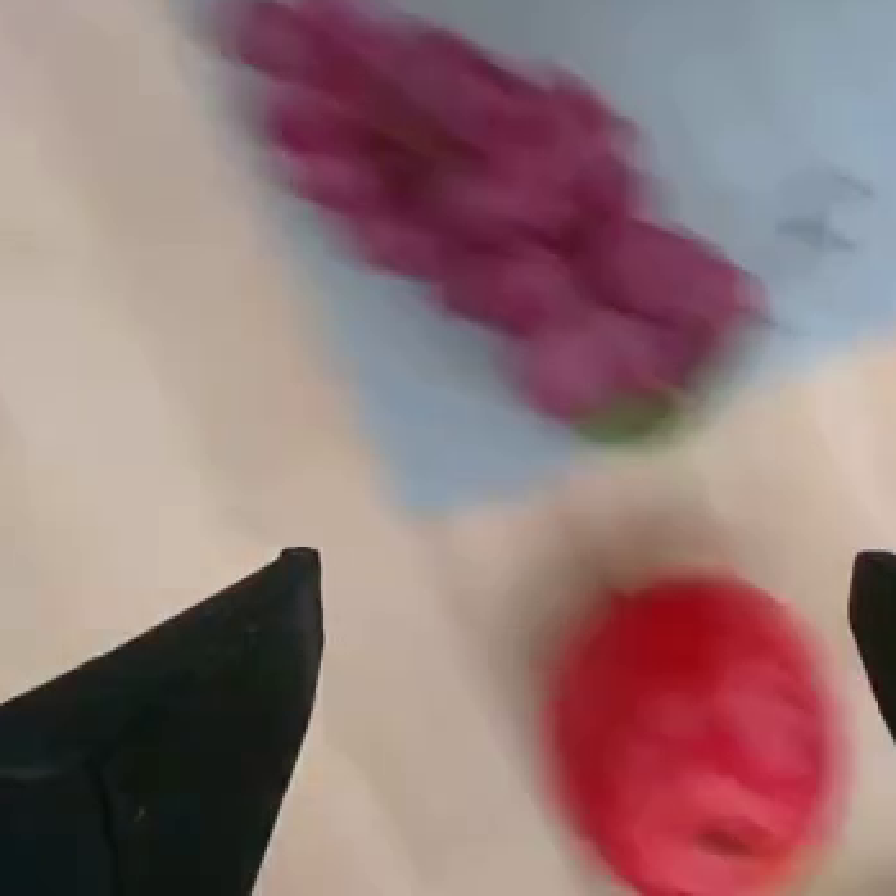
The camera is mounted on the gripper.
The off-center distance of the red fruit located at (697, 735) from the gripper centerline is 3.3 cm right.
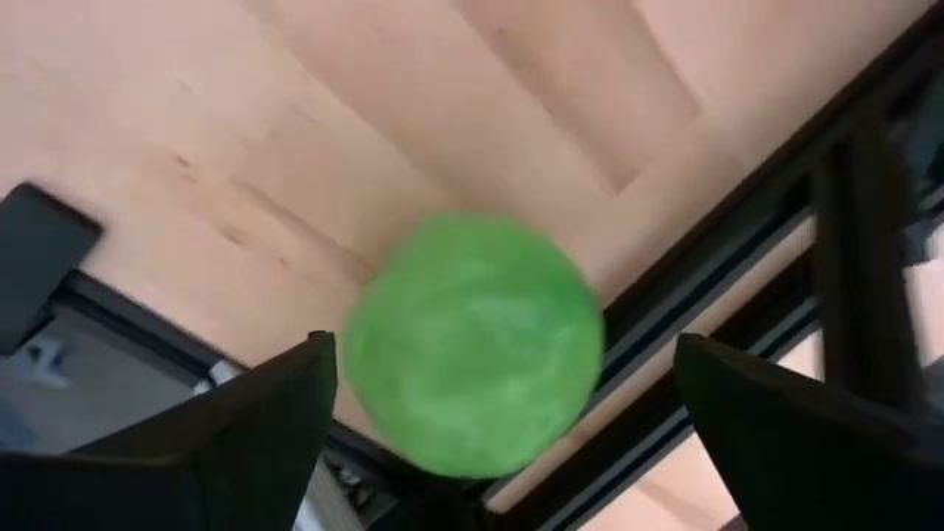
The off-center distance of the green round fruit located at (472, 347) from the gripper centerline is 1.0 cm left.
